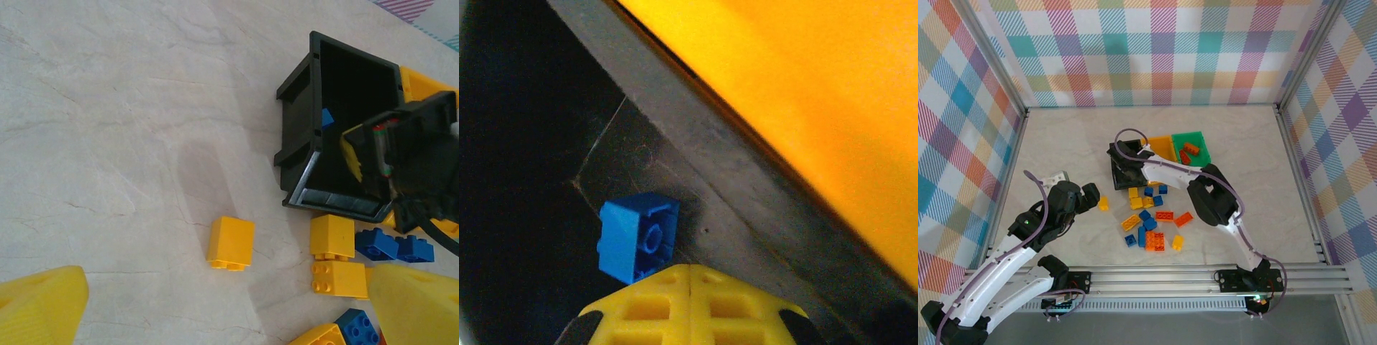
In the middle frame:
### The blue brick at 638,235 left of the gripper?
Yes.

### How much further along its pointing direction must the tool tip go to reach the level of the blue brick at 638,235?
2.6 centimetres.

